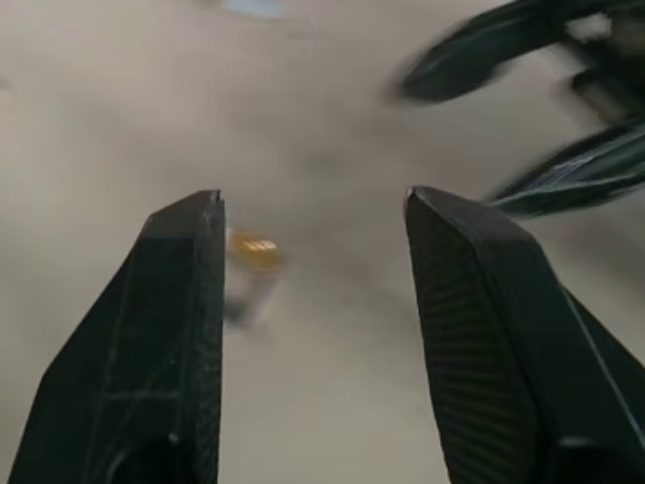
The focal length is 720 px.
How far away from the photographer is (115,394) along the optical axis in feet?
0.208

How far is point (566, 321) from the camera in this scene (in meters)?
0.071

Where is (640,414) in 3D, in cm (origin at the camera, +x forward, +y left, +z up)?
(6.7, -2.8, -1.5)

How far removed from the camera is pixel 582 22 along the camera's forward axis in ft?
0.881

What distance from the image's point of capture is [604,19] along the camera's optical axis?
0.263m

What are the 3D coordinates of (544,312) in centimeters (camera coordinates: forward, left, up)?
(7.2, -2.1, -0.7)

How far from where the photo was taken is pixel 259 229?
295mm

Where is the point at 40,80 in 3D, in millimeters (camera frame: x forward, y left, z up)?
(299, 123, 70)

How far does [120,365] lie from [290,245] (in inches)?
8.99

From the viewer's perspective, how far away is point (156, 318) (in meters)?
0.070

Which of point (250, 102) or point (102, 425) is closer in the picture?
point (102, 425)

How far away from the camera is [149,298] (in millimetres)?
72

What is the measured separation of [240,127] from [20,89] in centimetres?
9.7

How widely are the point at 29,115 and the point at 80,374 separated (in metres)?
0.251

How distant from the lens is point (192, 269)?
0.075 meters

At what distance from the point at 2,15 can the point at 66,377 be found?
30.1 cm

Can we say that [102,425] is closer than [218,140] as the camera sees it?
Yes

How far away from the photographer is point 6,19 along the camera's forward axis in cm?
31.3
